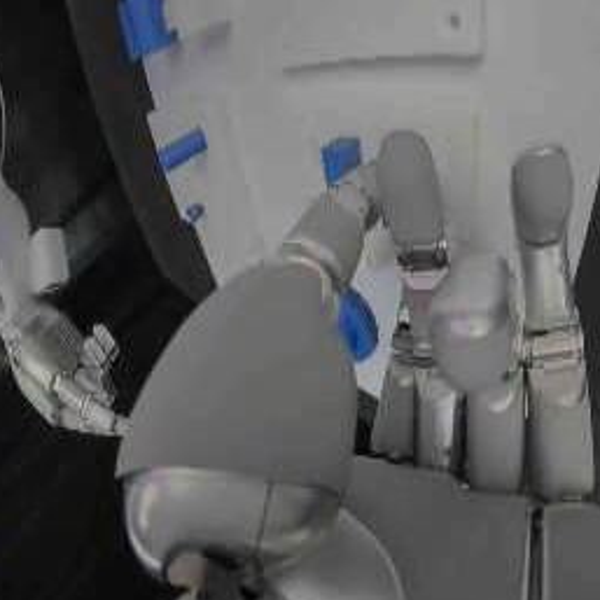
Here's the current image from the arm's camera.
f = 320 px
the surface at (x=159, y=82) depth estimate: 27.8 centimetres.
camera range to the surface at (x=598, y=318): 11.3 centimetres.
the surface at (x=580, y=218) depth estimate: 9.5 centimetres.
the surface at (x=498, y=222) distance from lens: 12.4 centimetres.
the surface at (x=580, y=218)–the surface at (x=580, y=10) distance: 6.8 centimetres.
the surface at (x=580, y=10) range from camera: 6.0 centimetres.
